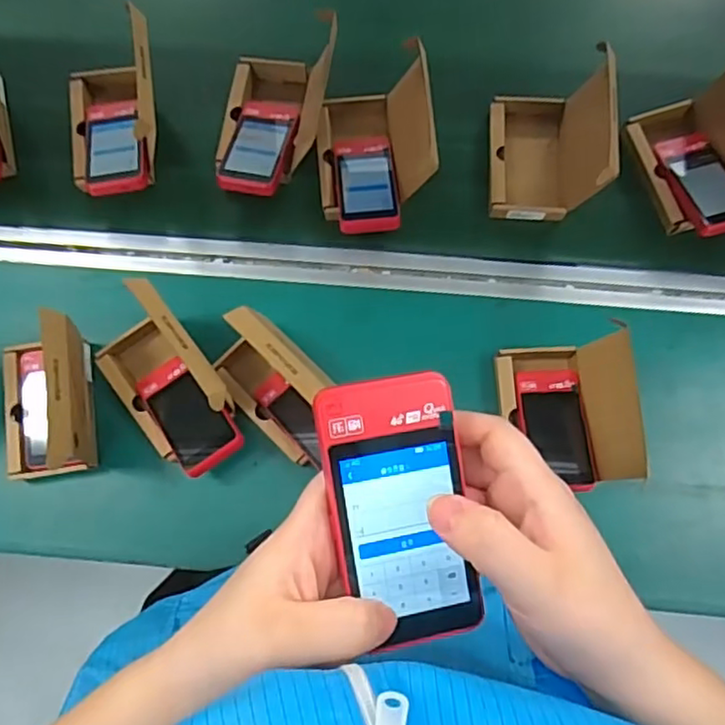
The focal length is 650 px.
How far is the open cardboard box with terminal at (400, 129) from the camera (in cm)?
69.7
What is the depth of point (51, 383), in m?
0.562
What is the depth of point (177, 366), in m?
0.572
